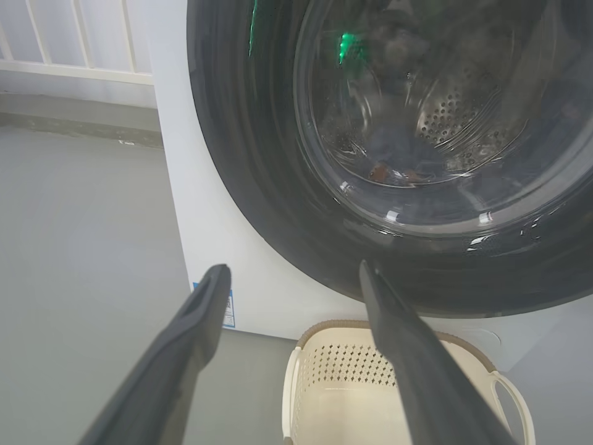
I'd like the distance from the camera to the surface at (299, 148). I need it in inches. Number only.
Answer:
14.2
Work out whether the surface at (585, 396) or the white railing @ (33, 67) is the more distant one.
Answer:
white railing @ (33, 67)
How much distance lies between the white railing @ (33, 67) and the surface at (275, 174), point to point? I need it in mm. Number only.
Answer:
1347
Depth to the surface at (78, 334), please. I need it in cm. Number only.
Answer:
50.9
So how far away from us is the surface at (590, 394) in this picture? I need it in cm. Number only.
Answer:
58.0
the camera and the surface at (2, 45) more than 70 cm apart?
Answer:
yep
